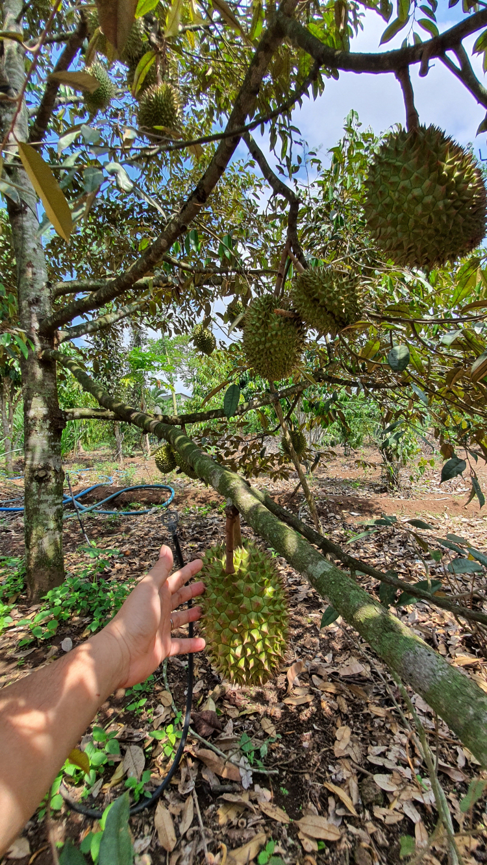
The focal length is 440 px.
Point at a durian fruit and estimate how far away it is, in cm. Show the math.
Pixel: (244, 614)
Endpoints: (237, 548), (250, 683)
Size in the image = √((250 - 237)² + (683 - 548)²) = 136 px
True size ≈ 21.0 cm
Distance from the camera = focal length · true size / size in the image = 440 · 21.0 / 136 = 67.9 cm
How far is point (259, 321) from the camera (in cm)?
89.1
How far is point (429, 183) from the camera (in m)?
0.60
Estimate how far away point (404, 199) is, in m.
0.62
